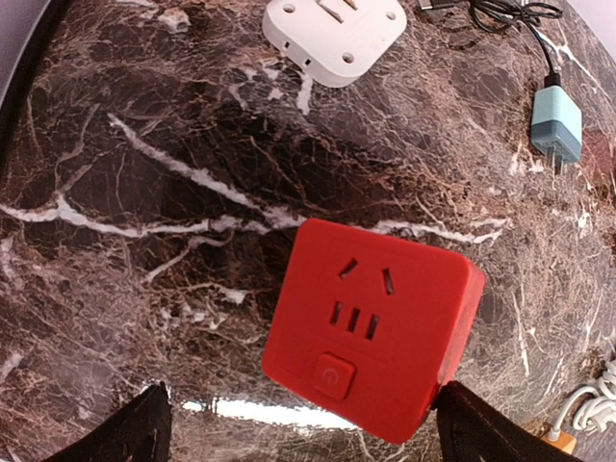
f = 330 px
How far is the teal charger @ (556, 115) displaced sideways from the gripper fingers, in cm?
From here, 17.0 cm to the right.

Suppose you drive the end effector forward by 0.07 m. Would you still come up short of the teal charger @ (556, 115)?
yes

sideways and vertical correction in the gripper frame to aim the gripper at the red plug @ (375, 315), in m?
The gripper should go 0.020 m to the right and 0.027 m up.

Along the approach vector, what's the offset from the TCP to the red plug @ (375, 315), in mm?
Looks like 13 mm.

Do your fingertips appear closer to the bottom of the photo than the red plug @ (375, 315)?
Yes.

